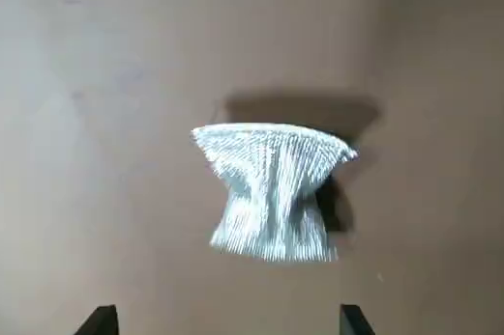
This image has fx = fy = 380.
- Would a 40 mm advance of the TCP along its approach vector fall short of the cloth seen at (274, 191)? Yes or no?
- yes
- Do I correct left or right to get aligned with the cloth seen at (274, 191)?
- right
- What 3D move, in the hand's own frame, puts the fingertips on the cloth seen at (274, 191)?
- right: 22 mm, up: 35 mm, forward: 99 mm
